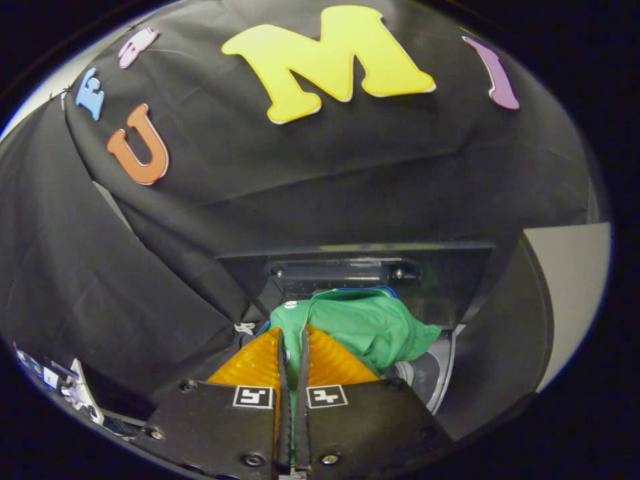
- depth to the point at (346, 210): 57.6 centimetres
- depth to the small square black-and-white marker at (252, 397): 5.4 centimetres
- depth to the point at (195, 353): 88.5 centimetres
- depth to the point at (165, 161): 51.6 centimetres
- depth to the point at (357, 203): 55.3 centimetres
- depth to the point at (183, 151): 48.8 centimetres
